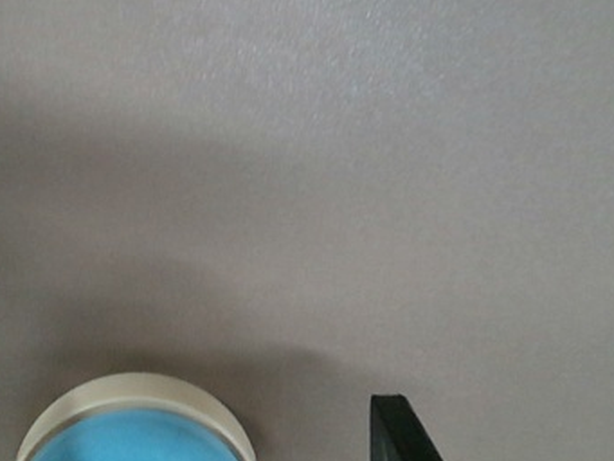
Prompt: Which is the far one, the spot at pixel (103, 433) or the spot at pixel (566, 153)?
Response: the spot at pixel (566, 153)

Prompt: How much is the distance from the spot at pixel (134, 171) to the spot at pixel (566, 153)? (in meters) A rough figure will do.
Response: around 0.11 m

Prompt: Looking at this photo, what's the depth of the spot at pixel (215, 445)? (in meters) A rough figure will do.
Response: around 0.15 m

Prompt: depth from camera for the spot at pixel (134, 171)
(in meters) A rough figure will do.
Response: around 0.16 m

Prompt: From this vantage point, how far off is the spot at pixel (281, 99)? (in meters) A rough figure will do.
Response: around 0.17 m

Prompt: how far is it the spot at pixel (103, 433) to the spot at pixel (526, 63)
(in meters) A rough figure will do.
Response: around 0.13 m

